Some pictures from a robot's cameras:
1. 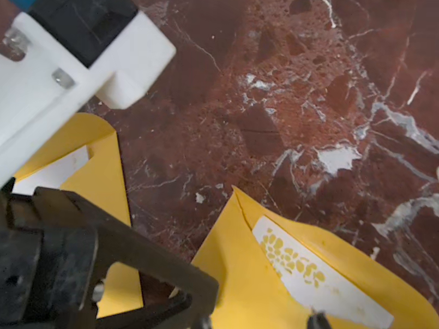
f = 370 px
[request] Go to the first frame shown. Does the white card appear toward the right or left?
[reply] right
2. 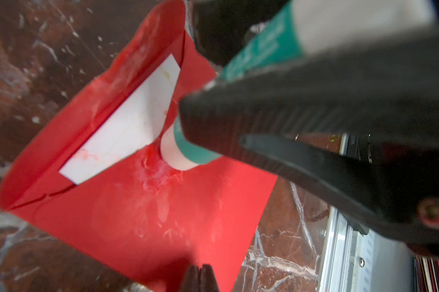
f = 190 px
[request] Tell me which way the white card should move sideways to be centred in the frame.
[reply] right
